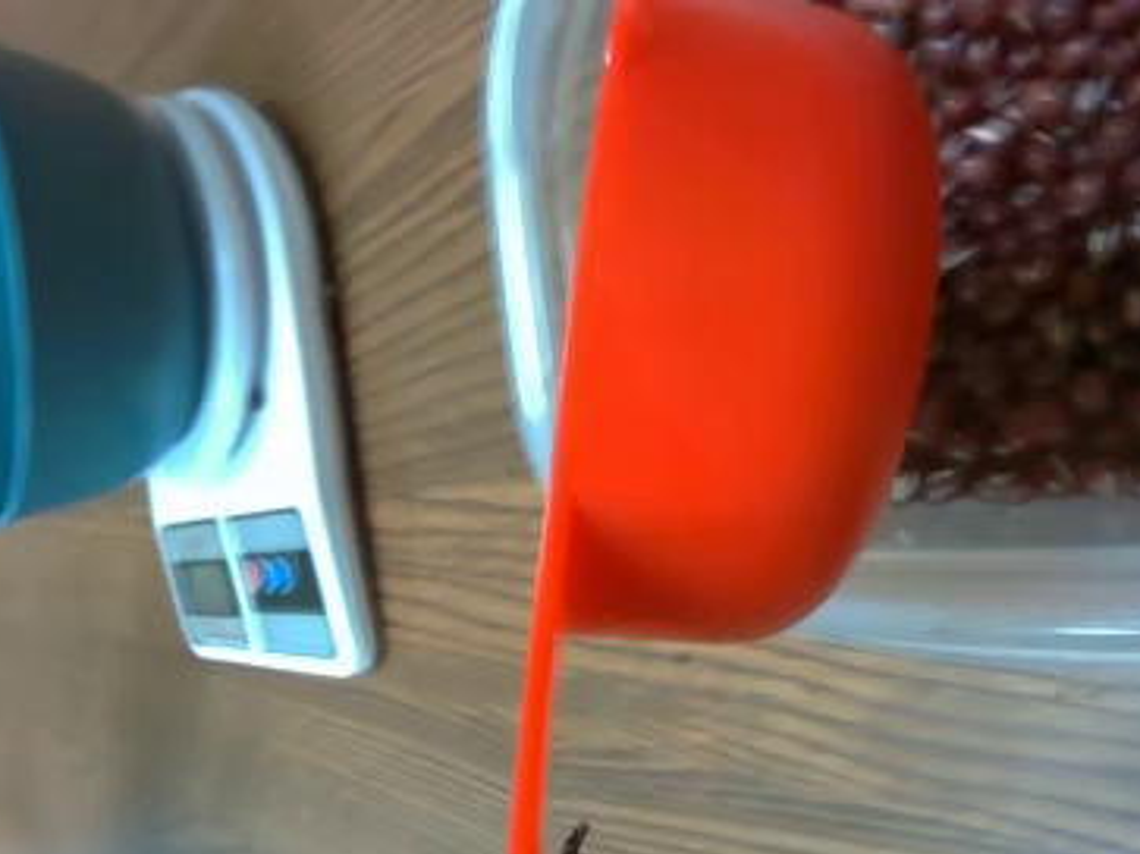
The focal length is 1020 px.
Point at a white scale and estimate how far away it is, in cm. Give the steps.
Position in the image: (249, 485)
Edge pixels: (196, 93), (276, 665)
Size in the image = √((276 - 196)² + (665 - 93)²) = 578 px
True size ≈ 20.8 cm
Depth = focal length × true size / size in the image = 1020 × 20.8 / 578 = 36.7 cm
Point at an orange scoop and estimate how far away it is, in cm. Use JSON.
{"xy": [752, 302], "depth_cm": 9.1}
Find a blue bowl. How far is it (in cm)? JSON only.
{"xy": [54, 246], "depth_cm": 29.1}
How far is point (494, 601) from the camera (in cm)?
30.7
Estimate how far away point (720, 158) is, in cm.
9.1
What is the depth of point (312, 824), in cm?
42.6
